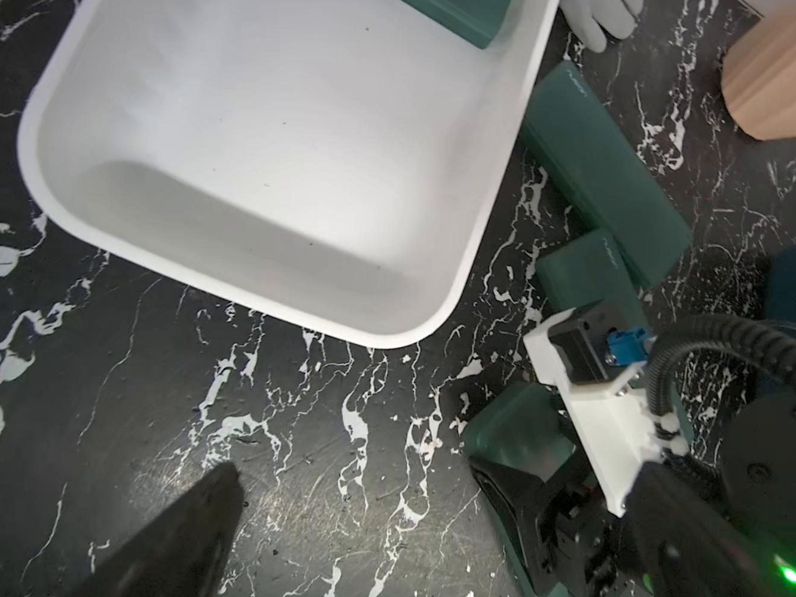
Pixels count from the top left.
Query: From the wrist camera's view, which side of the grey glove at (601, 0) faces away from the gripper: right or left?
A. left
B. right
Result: B
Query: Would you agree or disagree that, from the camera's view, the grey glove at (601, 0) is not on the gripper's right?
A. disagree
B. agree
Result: A
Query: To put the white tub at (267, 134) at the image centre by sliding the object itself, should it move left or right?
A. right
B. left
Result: A
